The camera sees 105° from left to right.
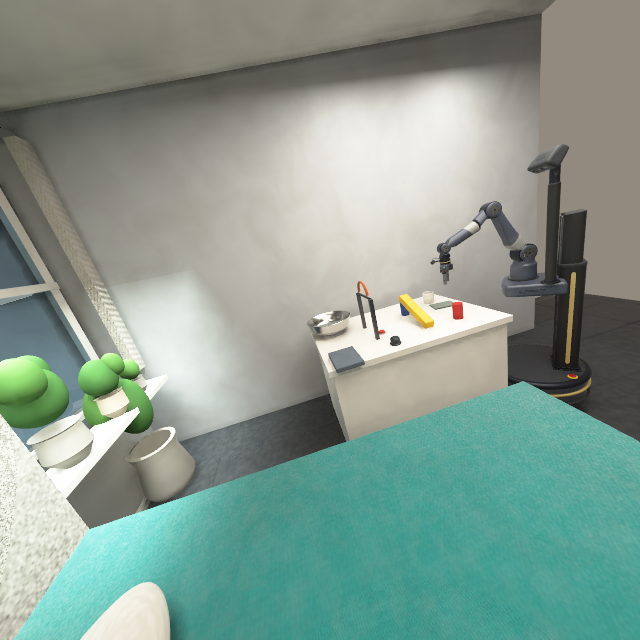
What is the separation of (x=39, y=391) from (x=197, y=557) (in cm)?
97.4

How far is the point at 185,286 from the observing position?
1986 mm

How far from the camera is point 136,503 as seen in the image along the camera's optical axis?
168.5 centimetres

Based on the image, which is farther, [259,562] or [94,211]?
[94,211]

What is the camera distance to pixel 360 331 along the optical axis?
1.765 meters

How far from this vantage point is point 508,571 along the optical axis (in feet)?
1.906

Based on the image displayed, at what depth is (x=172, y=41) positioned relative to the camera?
136.8cm

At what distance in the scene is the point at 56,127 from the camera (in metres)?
1.601

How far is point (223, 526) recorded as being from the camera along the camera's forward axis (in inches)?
33.28

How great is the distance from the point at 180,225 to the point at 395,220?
1.749m

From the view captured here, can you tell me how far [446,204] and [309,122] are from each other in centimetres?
132.8

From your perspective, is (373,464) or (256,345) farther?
(256,345)

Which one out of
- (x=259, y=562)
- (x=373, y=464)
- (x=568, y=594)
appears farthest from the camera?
(x=373, y=464)

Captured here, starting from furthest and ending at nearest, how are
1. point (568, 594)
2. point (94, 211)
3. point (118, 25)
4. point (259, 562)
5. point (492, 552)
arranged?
point (94, 211)
point (118, 25)
point (259, 562)
point (492, 552)
point (568, 594)

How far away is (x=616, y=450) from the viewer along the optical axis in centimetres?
77.0

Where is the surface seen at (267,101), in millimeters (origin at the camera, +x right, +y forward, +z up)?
(-377, 1756, 1568)

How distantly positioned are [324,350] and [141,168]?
1821 mm

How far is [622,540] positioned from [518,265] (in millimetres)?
1474

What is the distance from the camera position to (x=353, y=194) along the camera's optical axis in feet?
6.623

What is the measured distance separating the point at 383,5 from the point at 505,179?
1.606 metres

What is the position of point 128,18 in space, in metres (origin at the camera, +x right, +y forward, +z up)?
(-0.935, 1.195, 1.472)

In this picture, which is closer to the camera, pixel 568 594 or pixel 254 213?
pixel 568 594

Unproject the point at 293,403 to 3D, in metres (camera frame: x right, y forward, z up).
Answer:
(-0.264, 2.438, -0.832)
